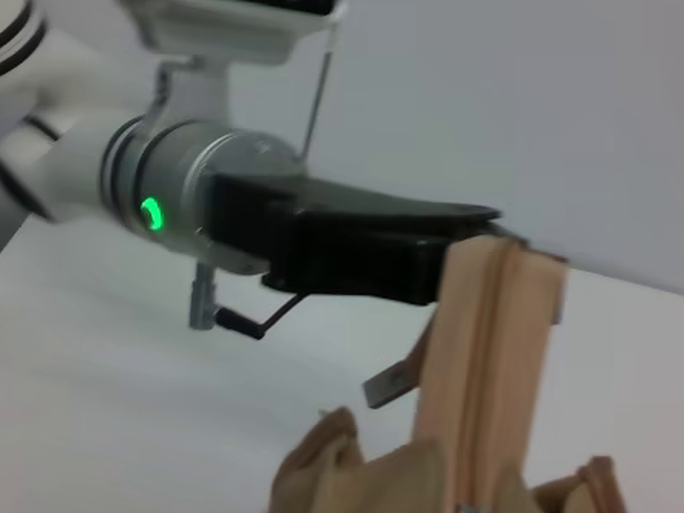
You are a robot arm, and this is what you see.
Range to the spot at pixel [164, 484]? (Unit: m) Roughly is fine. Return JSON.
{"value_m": 0.50}
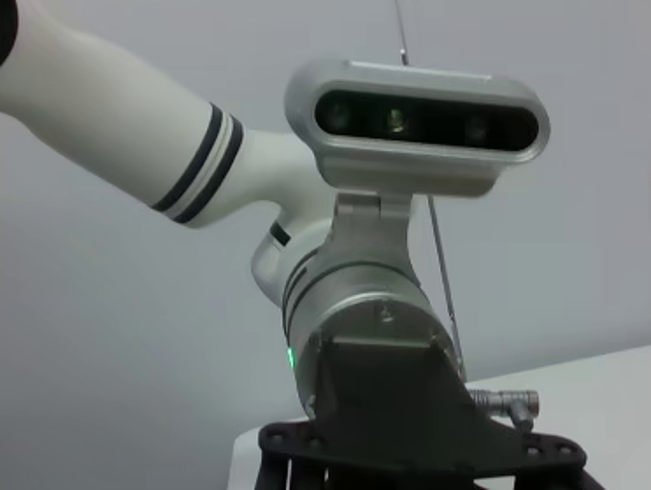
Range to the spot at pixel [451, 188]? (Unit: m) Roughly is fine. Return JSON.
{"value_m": 0.41}
